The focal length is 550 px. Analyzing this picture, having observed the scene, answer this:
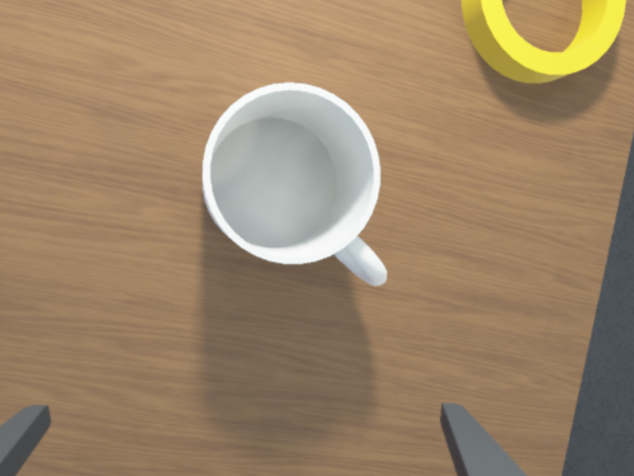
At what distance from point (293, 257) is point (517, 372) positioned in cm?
20.7

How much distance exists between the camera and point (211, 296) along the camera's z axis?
332mm

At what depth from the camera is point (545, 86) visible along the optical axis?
37.3 centimetres

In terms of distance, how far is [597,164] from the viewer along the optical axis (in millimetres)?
384

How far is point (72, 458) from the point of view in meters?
0.320

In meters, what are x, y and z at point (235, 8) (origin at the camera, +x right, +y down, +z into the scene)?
(-0.048, -0.136, 0.329)

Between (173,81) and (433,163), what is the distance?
168mm

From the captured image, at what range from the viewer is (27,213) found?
31.0cm

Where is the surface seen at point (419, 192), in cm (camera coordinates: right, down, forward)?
(6.6, -3.0, 35.7)

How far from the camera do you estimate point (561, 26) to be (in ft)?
1.225

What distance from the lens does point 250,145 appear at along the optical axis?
33.0 cm

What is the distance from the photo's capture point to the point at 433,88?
0.356 metres

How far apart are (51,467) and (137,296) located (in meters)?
0.110

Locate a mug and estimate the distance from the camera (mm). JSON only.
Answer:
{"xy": [294, 178], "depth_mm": 336}
